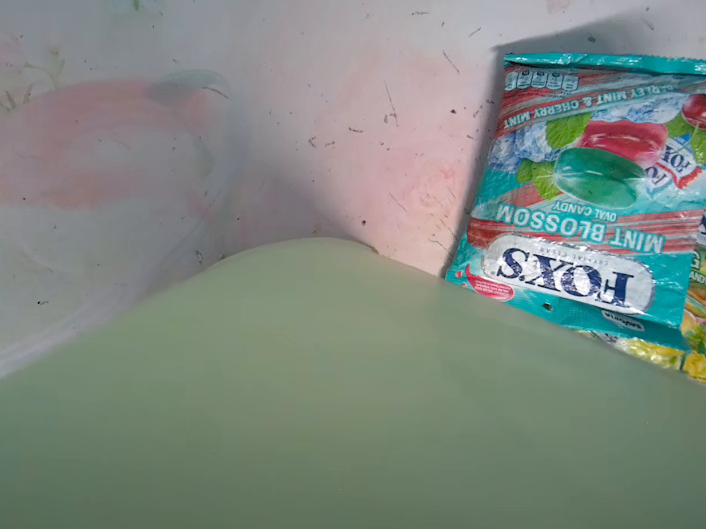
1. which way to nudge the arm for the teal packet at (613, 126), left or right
Right.
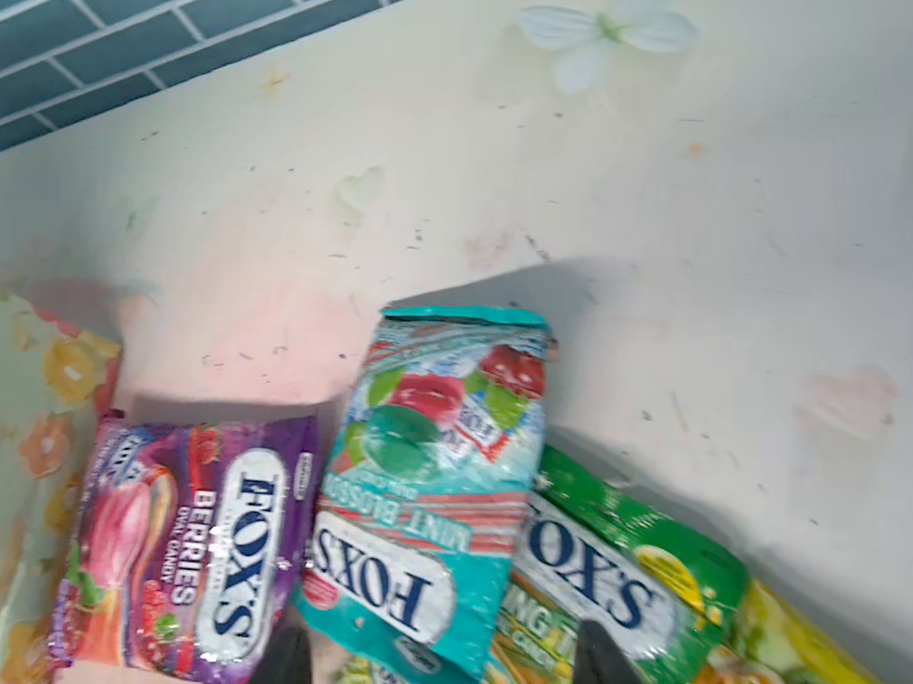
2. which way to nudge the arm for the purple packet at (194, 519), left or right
Left.
